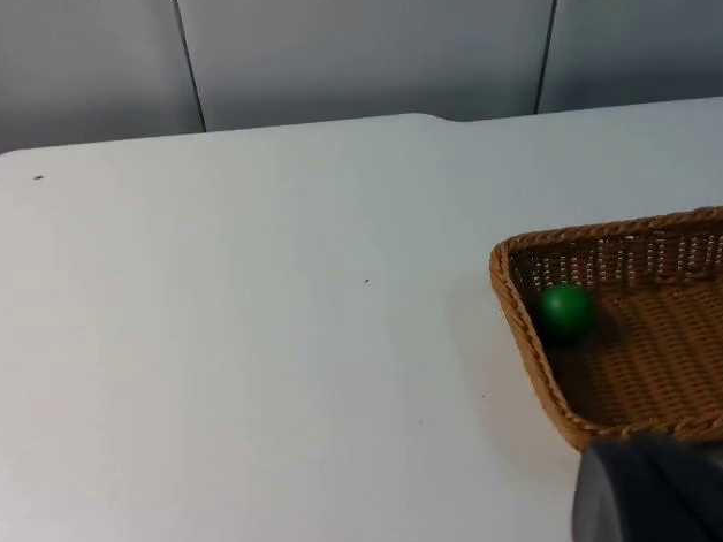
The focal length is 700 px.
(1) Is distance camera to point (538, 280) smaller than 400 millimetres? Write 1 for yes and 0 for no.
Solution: 0
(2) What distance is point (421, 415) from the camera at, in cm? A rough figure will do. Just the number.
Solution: 52
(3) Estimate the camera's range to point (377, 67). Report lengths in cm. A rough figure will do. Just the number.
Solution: 82
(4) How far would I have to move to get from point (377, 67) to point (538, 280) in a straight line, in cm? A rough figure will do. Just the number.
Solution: 36
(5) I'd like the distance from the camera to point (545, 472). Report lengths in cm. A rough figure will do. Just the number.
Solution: 48
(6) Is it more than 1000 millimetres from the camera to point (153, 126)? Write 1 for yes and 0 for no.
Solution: 0
